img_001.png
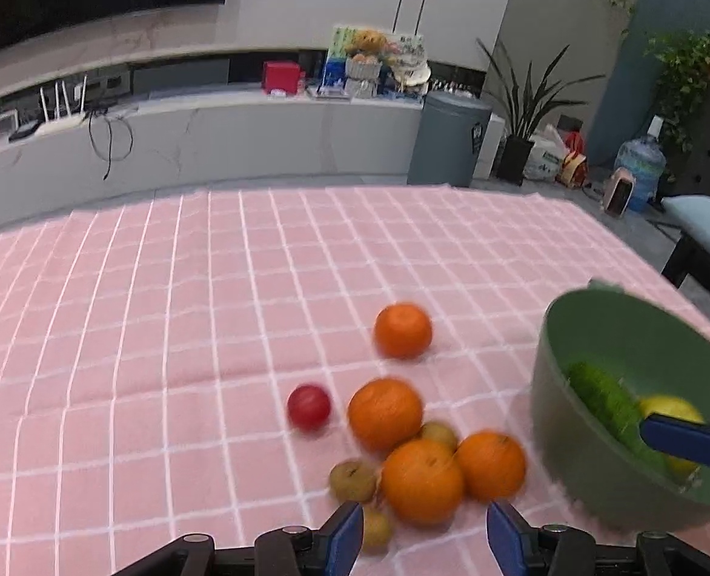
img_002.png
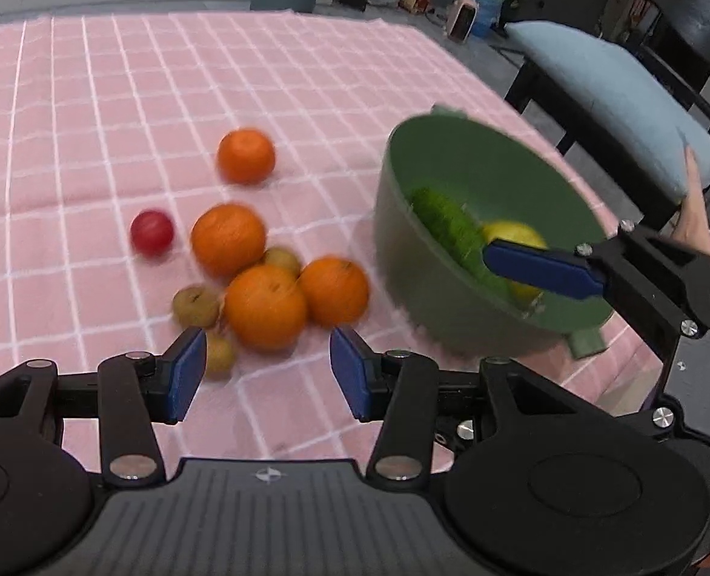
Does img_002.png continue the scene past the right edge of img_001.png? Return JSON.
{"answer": "yes"}
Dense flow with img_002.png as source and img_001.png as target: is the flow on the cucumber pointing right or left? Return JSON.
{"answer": "right"}
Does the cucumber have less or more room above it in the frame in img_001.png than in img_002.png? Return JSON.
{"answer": "more"}
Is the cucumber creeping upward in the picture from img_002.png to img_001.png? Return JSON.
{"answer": "no"}
